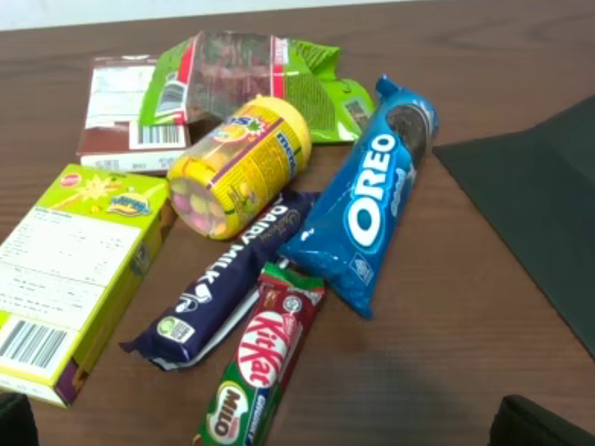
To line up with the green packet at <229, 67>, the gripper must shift left.
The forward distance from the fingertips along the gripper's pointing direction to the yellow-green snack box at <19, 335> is 12.5 cm.
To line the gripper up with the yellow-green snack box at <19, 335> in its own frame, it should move 11.6 cm left and 7.2 cm down.
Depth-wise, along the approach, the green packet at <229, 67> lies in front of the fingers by 34.8 cm.
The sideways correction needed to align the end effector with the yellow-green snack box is 11.6 cm left.
